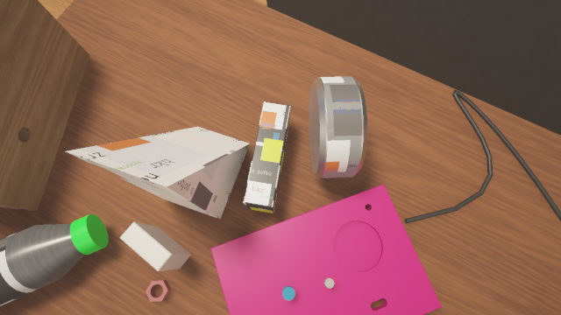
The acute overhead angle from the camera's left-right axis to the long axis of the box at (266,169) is 80°.
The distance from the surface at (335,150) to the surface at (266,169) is 62 mm.
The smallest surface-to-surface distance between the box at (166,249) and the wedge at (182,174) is 25 mm.
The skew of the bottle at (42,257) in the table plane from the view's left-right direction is 24°.
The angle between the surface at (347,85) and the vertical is 62°.
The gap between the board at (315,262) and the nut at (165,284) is 43 mm.
